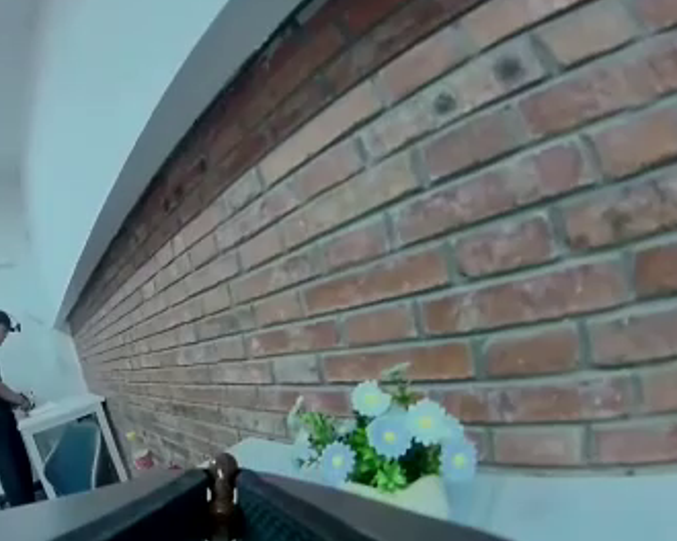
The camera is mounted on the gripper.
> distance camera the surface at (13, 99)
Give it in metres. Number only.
1.343
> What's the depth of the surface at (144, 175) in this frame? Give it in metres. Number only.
0.633
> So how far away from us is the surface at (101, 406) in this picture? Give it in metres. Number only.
1.488
